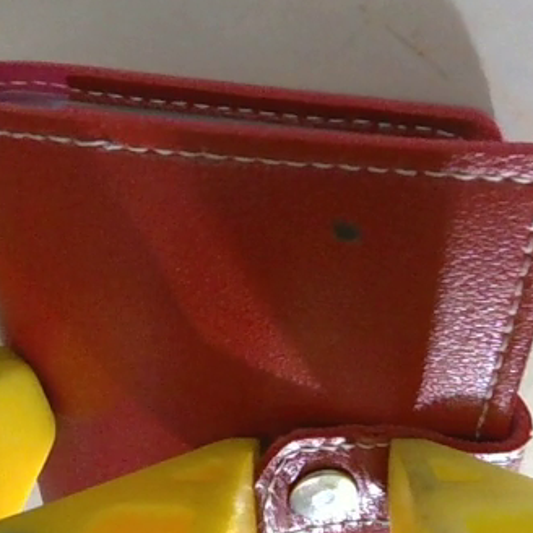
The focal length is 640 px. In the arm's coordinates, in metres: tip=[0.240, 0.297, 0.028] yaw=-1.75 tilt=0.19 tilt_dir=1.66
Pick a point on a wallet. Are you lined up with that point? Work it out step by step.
Wallet: pixel (307, 273)
Going straight down, the gripper lands at: (329, 470)
Error right in the picture ≈ -0.003 m
Error up in the picture ≈ 0.035 m
Picture right, in the arm's axes = (cos(yaw), sin(yaw)) = (cos(-1.75), sin(-1.75)) = (-0.178, -0.984)
Picture up, in the arm's axes = (-sin(yaw), cos(yaw)) = (0.984, -0.178)
Move = error right * picture right + error up * picture up = -0.003 * (-0.178, -0.984) + 0.035 * (0.984, -0.178) = (0.035, -0.003) m
New position = tip + move = (0.240, 0.297) + (0.035, -0.003) = (0.275, 0.294) m
Distance to move = sqrt(0.035^2 + (-0.003)^2) = 0.035 m
Lined up (within 0.02 m)? 0.035 >= 0.02, so no
